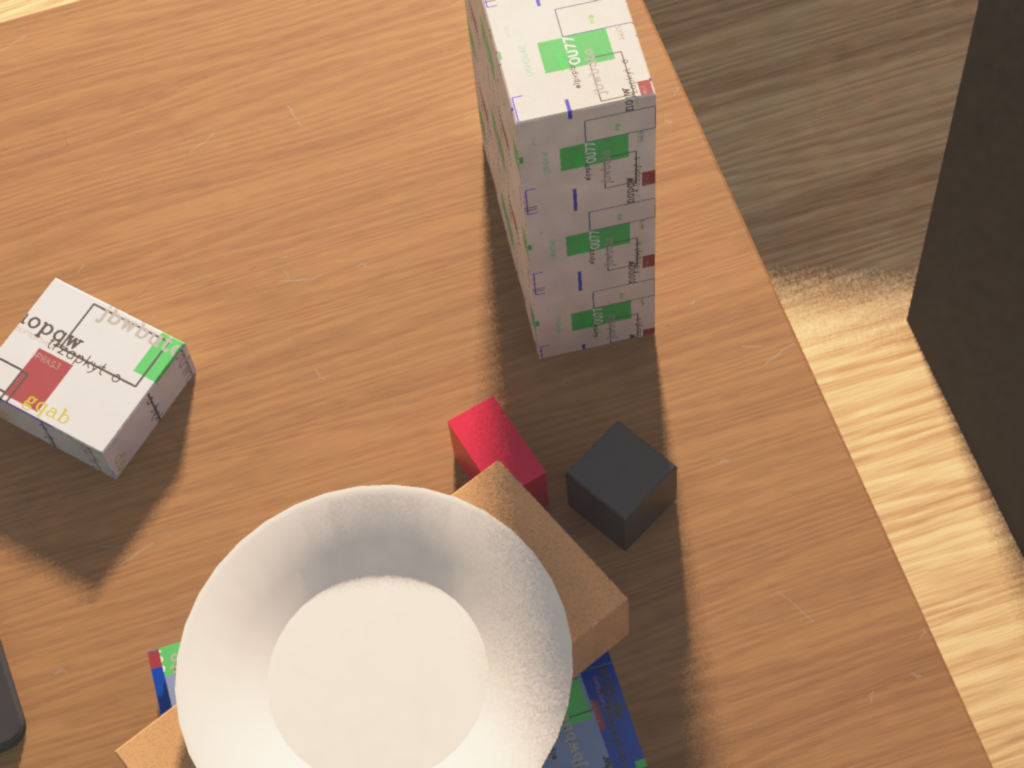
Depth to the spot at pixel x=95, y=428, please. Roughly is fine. 39 inches.
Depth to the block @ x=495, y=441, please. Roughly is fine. 38 inches.
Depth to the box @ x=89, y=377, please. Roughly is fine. 39 inches.
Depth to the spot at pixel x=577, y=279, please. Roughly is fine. 38 inches.
